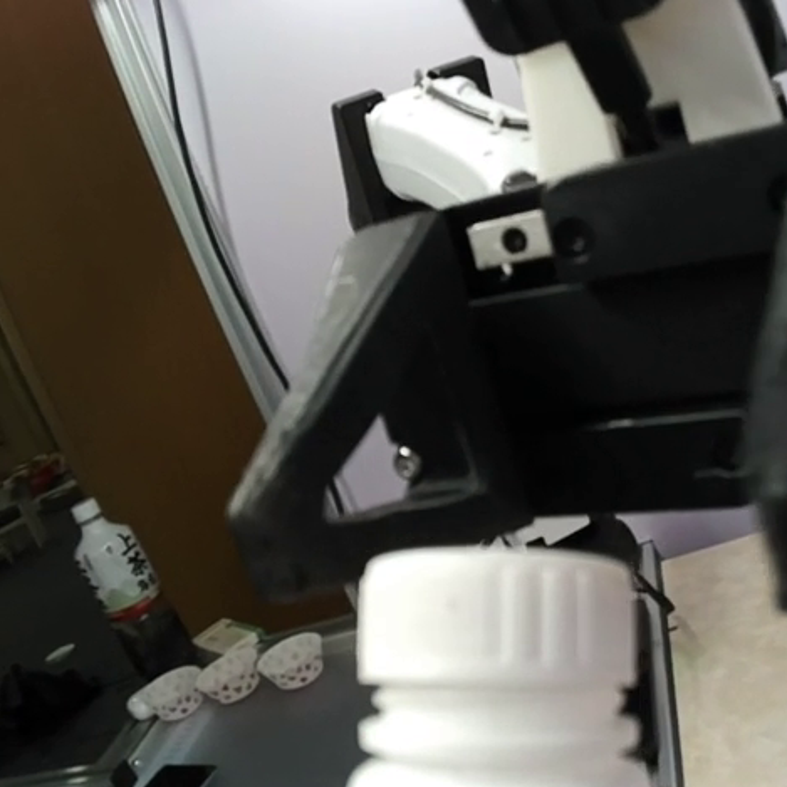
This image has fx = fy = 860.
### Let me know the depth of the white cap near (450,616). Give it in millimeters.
About 78 millimeters.

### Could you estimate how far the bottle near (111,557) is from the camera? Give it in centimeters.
About 88.8 centimeters.

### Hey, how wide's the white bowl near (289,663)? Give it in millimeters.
About 62 millimeters.

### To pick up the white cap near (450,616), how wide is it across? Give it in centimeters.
About 1.2 centimeters.

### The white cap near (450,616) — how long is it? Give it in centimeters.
About 2.8 centimeters.

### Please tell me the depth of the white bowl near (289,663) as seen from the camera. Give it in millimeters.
About 813 millimeters.

